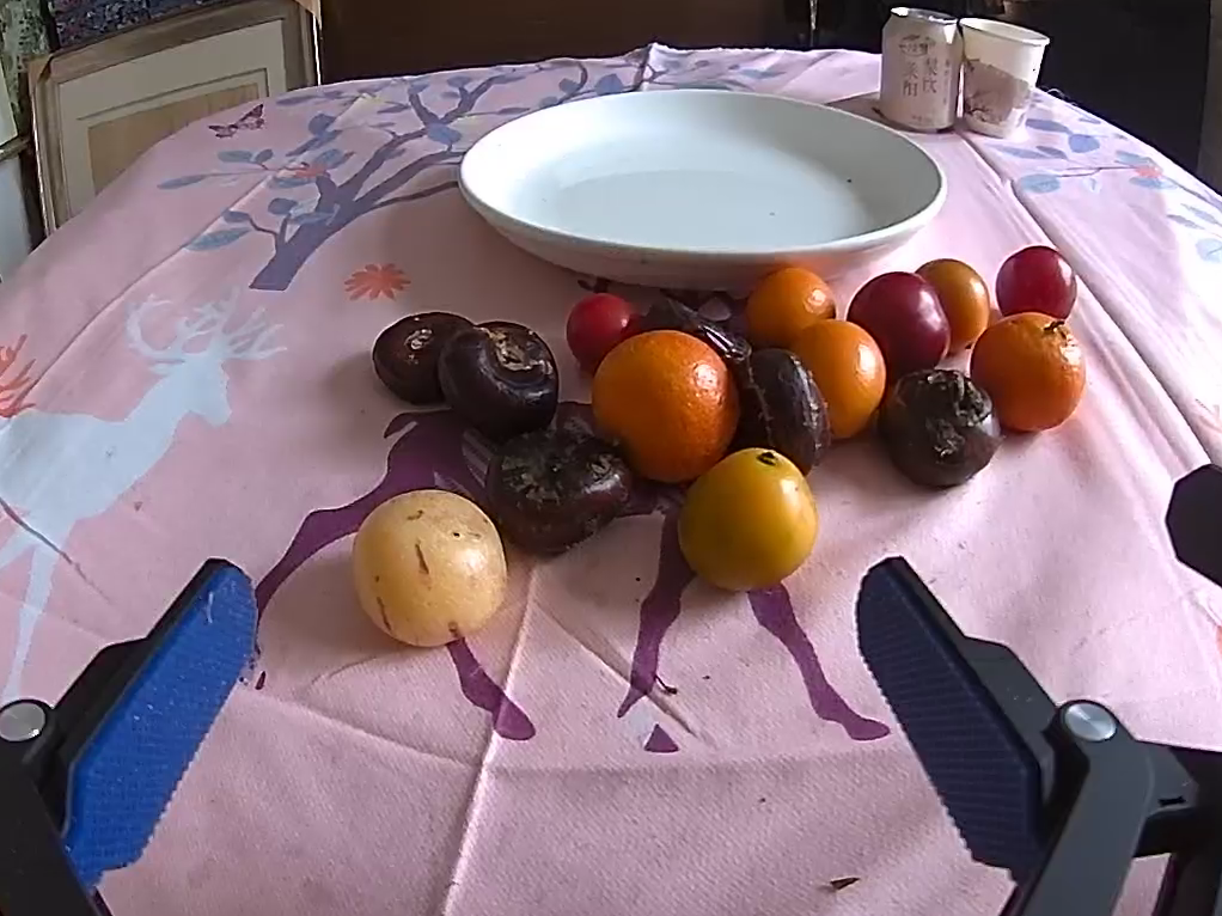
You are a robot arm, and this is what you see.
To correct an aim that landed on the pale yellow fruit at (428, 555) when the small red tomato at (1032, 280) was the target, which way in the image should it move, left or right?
right
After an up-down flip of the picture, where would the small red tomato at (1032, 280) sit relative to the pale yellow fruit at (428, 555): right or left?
right
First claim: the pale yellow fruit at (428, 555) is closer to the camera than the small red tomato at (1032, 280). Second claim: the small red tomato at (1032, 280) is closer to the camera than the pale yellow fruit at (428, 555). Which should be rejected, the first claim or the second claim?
the second claim
